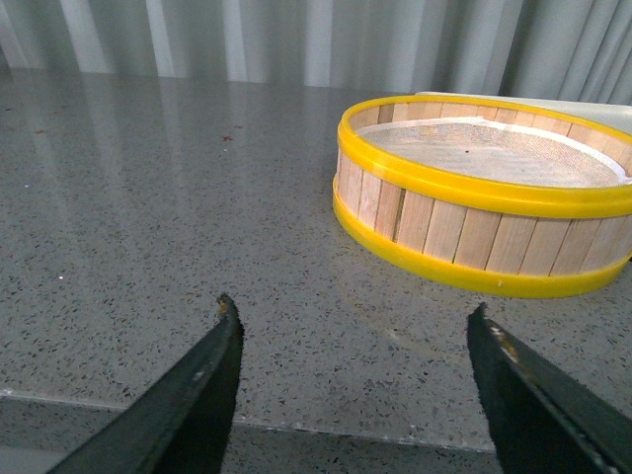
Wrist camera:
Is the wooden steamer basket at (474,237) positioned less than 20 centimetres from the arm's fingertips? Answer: Yep
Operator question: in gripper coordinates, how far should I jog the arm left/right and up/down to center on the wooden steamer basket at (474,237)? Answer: Right: 7.9 centimetres / down: 3.7 centimetres
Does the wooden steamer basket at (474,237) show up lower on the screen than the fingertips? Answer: Nope
